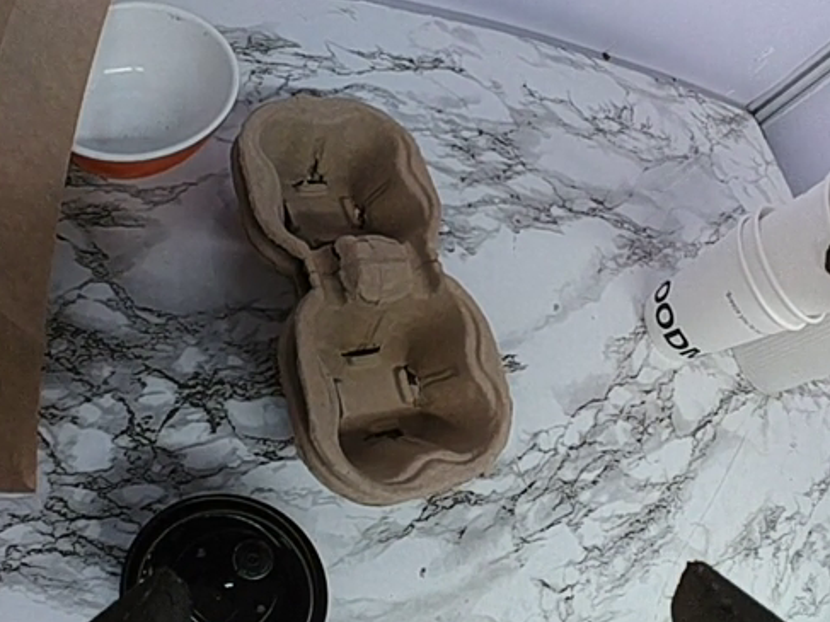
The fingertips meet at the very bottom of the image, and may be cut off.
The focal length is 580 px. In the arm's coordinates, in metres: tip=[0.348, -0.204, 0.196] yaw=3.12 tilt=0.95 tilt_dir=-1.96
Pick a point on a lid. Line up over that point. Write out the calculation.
Lid: pixel (249, 568)
Going straight down, the gripper lands at: (263, 571)
Error right in the picture ≈ -0.007 m
Error up in the picture ≈ 0.001 m
Picture right, in the arm's axes = (cos(yaw), sin(yaw)) = (cos(3.12), sin(3.12)) = (-1.000, 0.022)
Picture up, in the arm's axes = (-sin(yaw), cos(yaw)) = (-0.022, -1.000)
Move = error right · picture right + error up · picture up = -0.007 · (-1.000, 0.022) + 0.001 · (-0.022, -1.000) = (0.007, -0.001) m
New position = tip + move = (0.348, -0.204) + (0.007, -0.001) = (0.355, -0.205) m
Length of the move = √(0.007² + (-0.001)²) = 0.007 m
Lined up to begin with (within 0.02 m)? 0.007 < 0.02, so yes
